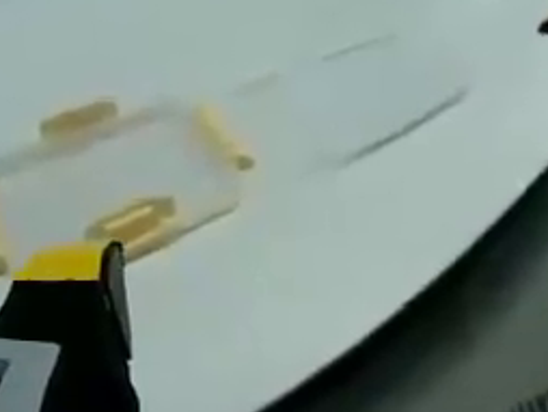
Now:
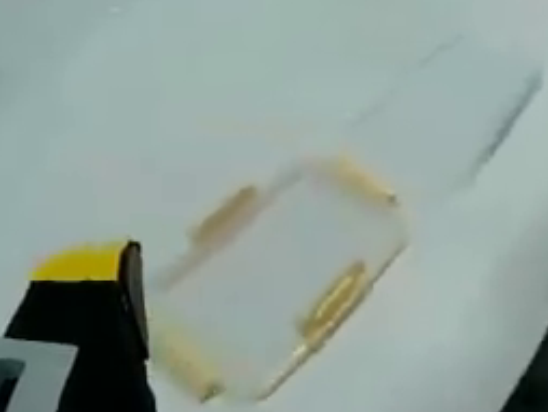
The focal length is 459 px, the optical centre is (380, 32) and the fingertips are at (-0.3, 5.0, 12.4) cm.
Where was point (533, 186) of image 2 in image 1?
[406, 192]
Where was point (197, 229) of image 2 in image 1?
[48, 122]
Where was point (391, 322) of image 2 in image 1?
[188, 274]
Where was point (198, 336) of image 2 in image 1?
[9, 220]
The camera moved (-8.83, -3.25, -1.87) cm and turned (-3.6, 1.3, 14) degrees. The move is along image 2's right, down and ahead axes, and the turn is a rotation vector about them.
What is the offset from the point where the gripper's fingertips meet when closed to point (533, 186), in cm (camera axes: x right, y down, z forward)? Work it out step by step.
In image 1: (406, 192)
Lens distortion: too large to triangulate
Depth by eye ≈ 34.2 cm
Right of the camera ≈ 12.4 cm
Down from the camera ≈ 12.5 cm
Offset = (right, down, depth) - fingertips = (12.4, 12.5, 34.2) - (-0.3, 5.0, 12.4) = (12.7, 7.5, 21.8) cm
Is that point where the fingertips would close? no
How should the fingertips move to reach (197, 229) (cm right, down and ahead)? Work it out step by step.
In image 1: (48, 122)
Lens distortion: too large to triangulate
Depth by eye ≈ 27.2 cm
Right of the camera ≈ -12.4 cm
Down from the camera ≈ 13.3 cm
Offset = (right, down, depth) - fingertips = (-12.4, 13.3, 27.2) - (-0.3, 5.0, 12.4) = (-12.1, 8.3, 14.8) cm
Is that point where the fingertips would close? no
